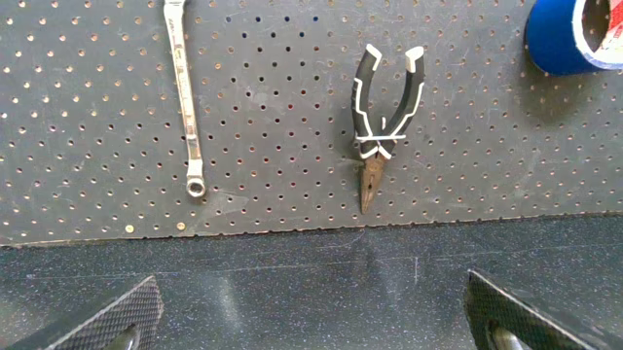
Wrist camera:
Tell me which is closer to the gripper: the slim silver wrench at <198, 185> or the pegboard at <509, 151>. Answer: The slim silver wrench
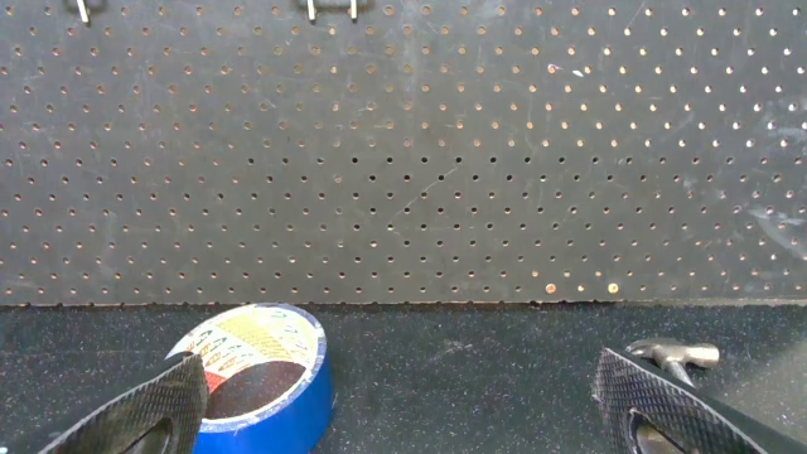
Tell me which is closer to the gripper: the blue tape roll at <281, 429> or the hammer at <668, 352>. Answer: The blue tape roll
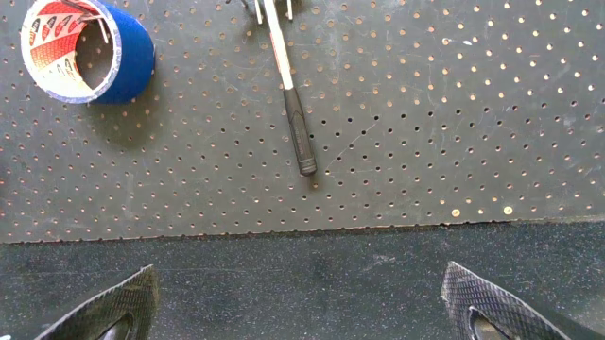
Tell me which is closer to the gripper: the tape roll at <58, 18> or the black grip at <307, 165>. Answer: The black grip
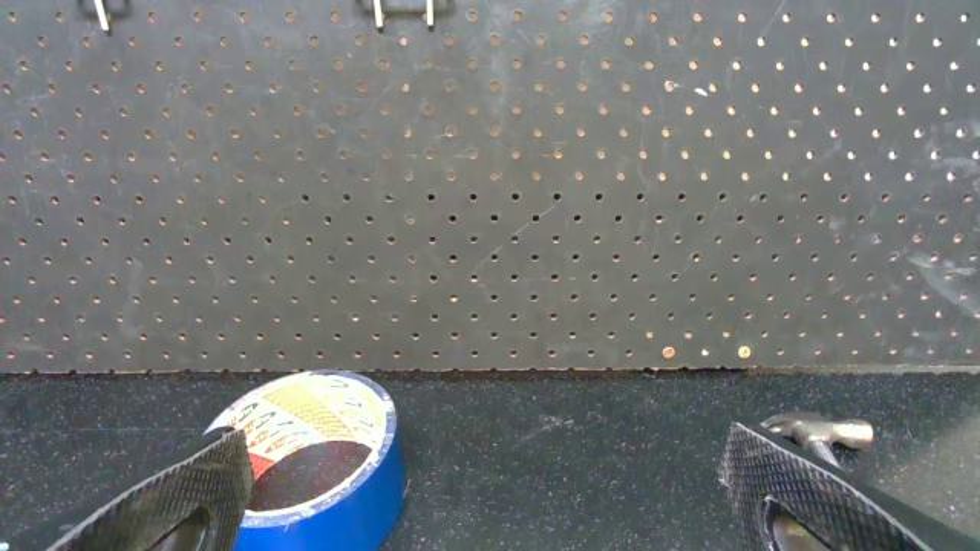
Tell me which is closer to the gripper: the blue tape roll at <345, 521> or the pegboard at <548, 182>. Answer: The blue tape roll
